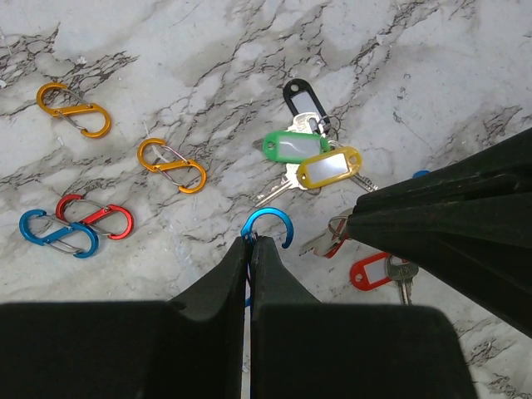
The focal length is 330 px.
Please tell me the depth of the green tag as seen from the camera. (Unit: meters) A rough figure will do. Reply in plain English. -> Depth: 0.23 m.
What does the green tag measure across? (Unit: meters) A rough figure will do. Reply in plain English. -> Somewhere near 0.02 m.
How long is the yellow-tagged key, measured along its longest visible side? (Unit: meters) A rough figure will do. Reply in plain English. -> Looks like 0.05 m.
I'm curious how wide the yellow-tagged key is. (Unit: meters) A rough figure will do. Reply in plain English. -> Around 0.02 m, I'd say.
Whats the length of the green tag
(Unit: meters) A rough figure will do. Reply in plain English. -> About 0.05 m, I think.
